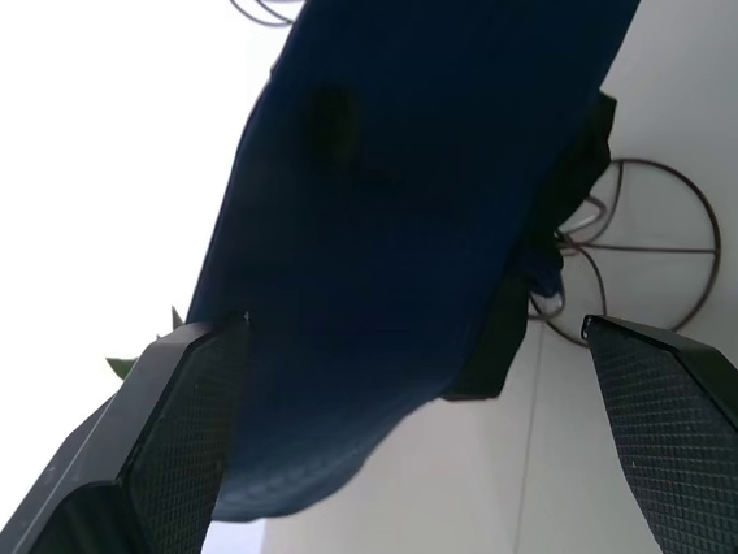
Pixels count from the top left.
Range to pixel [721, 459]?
6.5 centimetres
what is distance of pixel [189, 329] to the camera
8.4 centimetres
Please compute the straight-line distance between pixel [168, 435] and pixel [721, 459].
7.2 centimetres
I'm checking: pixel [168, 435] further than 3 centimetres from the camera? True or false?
true
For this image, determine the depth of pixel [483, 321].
18.5 centimetres
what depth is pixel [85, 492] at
5.5 centimetres
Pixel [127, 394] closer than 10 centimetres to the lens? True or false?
true
